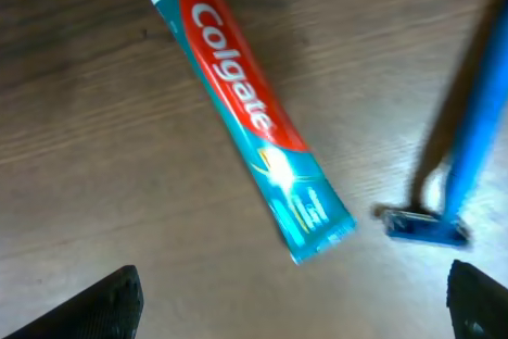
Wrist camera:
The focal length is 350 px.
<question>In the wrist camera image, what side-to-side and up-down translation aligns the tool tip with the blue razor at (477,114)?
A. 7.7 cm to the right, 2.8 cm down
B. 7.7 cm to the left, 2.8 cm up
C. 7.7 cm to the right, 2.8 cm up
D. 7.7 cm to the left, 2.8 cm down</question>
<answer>C</answer>
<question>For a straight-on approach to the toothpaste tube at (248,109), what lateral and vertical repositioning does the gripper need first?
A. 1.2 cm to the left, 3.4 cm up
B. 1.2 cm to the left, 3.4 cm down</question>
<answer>A</answer>
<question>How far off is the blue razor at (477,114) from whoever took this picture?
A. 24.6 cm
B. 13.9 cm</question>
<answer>B</answer>
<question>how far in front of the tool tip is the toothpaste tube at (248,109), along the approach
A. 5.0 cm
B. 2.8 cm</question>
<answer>A</answer>
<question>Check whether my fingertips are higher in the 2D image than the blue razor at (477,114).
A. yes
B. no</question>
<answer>B</answer>
